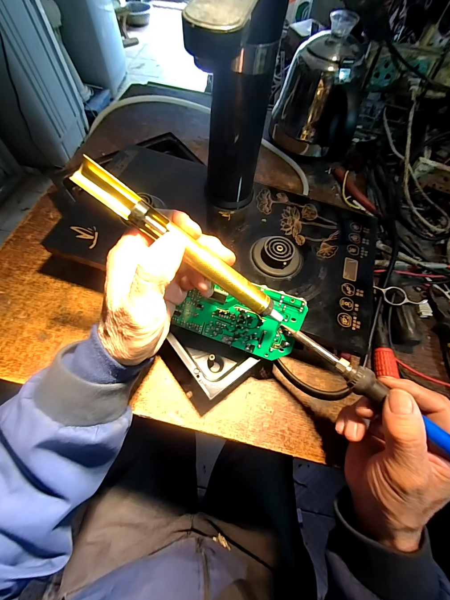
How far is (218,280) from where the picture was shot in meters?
0.209

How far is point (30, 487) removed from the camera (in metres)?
0.208

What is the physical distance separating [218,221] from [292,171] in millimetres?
214

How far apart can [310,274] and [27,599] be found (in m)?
0.787

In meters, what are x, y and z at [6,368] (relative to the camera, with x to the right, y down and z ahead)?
(-0.225, 0.071, 0.270)

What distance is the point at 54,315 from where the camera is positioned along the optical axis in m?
0.301

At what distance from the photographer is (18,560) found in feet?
0.731

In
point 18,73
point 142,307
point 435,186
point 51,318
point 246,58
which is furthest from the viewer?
point 18,73

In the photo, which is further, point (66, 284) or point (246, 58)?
point (66, 284)

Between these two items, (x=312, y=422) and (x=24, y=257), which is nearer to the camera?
(x=312, y=422)

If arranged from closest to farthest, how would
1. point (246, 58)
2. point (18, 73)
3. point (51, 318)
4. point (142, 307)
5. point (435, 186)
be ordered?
point (142, 307) → point (246, 58) → point (51, 318) → point (435, 186) → point (18, 73)

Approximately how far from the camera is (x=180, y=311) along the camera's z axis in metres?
0.270

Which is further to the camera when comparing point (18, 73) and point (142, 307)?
point (18, 73)

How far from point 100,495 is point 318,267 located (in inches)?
21.02

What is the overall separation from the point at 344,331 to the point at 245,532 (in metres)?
0.393

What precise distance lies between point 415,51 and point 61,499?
0.684 meters

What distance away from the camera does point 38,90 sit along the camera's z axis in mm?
1240

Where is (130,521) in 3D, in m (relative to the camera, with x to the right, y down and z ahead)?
(-0.153, 0.360, 0.425)

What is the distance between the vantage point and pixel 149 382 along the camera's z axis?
28.1 centimetres

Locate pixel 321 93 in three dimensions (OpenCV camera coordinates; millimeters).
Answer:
(147, -314, 399)

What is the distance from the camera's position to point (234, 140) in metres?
0.272

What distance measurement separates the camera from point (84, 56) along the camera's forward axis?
161.2 cm

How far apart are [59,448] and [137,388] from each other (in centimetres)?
8.2
